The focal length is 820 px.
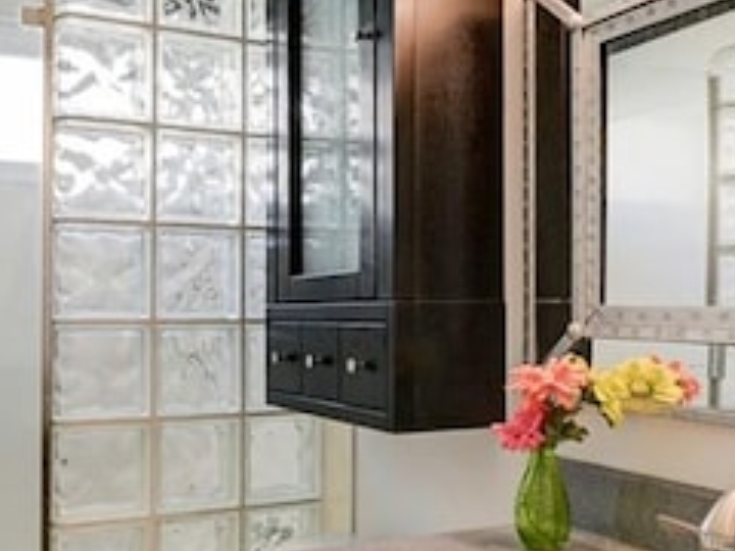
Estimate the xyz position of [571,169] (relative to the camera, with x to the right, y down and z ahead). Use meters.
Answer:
(0.29, -0.15, 1.32)

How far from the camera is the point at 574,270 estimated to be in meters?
1.30

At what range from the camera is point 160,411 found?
172 cm

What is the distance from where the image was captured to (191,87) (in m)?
1.79

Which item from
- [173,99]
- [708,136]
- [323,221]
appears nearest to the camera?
[708,136]

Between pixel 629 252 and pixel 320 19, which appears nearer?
pixel 629 252

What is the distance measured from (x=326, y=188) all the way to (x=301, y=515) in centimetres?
83

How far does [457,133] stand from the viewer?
1.33 metres

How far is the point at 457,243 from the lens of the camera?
52.0 inches

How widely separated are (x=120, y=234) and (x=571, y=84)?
92 centimetres

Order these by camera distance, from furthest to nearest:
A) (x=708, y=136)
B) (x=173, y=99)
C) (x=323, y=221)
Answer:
(x=173, y=99) → (x=323, y=221) → (x=708, y=136)

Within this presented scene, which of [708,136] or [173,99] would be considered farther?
[173,99]

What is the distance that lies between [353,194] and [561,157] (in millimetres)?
316

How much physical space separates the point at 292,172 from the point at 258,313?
429mm

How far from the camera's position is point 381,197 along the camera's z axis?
1297mm

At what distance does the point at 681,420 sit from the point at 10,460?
179 cm

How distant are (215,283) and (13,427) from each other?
0.87m

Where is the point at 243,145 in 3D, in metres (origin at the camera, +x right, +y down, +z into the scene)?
(-0.29, -0.29, 1.85)

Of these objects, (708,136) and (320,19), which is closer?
(708,136)

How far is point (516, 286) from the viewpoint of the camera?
1368 mm

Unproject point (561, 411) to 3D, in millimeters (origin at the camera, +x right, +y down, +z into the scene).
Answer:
(242, 182, 1123)

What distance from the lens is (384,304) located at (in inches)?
50.1

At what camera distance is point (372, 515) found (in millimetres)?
1752
